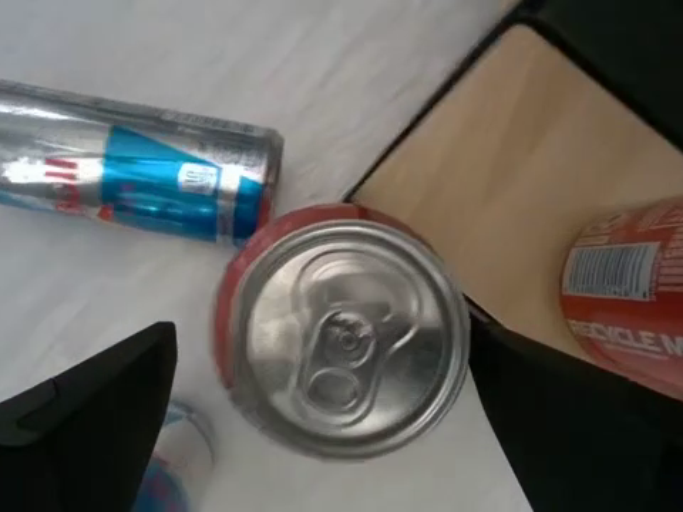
To slide the slim silver-blue can at x=103, y=157 to the horizontal centre of the photo, which way should it move, right or left?
right
The arm must reach the upright red can at x=343, y=330, starting from the slim silver-blue can at x=103, y=157; which direction across the image is that, right or left?
right
Suppose a sound pulse were emitted from the camera. Which would it hit sooner, the slim silver-blue can at x=103, y=157 or the upright red can at x=343, y=330?
the upright red can
